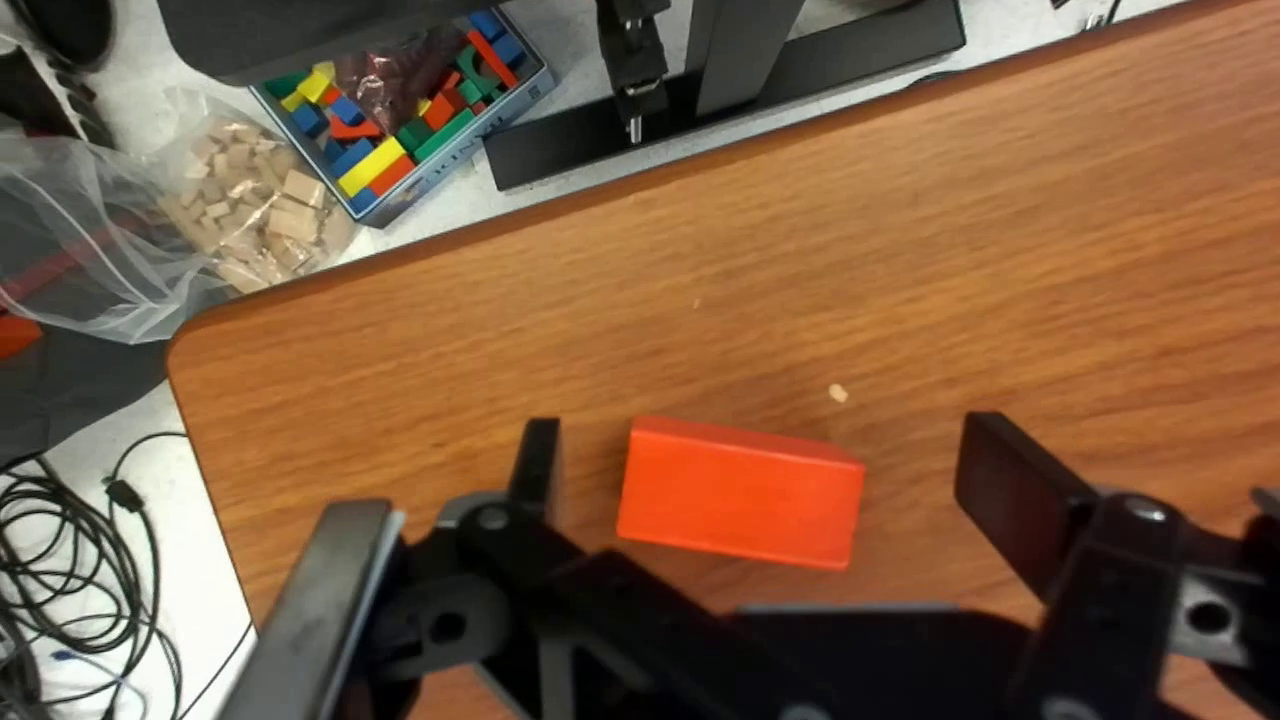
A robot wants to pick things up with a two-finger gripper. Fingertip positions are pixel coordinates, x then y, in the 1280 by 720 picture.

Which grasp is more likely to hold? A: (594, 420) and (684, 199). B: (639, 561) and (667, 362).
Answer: B

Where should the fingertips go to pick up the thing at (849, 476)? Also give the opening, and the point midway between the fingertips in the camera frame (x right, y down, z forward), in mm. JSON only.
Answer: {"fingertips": [[717, 559], [744, 387]], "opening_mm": 52, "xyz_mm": [27, 33, 215]}

